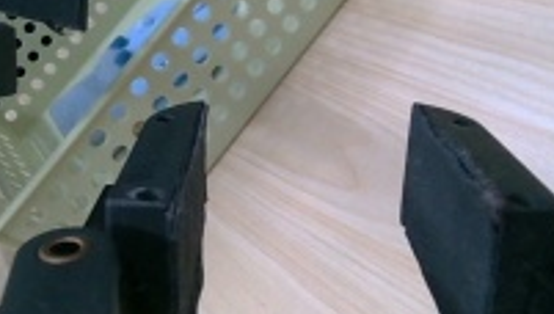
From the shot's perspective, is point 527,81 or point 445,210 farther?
point 527,81

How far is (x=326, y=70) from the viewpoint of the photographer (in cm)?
31.3

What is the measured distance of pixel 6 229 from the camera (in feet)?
0.844

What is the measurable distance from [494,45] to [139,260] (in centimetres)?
23.0

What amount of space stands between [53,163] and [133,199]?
0.657 ft

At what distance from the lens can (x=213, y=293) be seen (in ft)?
0.927

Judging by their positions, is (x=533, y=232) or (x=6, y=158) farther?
(x=6, y=158)

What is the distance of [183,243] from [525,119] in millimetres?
198

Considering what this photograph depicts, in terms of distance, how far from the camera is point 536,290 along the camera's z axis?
0.075 meters

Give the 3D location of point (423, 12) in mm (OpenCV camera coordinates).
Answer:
(72, -72, 295)

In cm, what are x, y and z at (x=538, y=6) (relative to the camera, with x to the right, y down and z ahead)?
(11.3, -6.5, 26.0)

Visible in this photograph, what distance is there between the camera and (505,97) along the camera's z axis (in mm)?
249

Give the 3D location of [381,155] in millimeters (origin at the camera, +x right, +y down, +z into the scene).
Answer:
(46, -1, 268)

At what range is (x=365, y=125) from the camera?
282mm

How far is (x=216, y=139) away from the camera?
0.313 m

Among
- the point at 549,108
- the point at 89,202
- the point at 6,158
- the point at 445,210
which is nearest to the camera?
the point at 445,210

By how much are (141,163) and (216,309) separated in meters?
0.210

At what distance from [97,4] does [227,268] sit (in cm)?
25.3

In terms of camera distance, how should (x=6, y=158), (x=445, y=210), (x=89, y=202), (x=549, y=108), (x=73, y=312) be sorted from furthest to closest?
1. (x=6, y=158)
2. (x=89, y=202)
3. (x=549, y=108)
4. (x=445, y=210)
5. (x=73, y=312)

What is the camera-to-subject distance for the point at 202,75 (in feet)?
0.947

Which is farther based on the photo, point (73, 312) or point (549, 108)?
point (549, 108)

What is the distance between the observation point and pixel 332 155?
0.930 ft

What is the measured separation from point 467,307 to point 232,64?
231mm
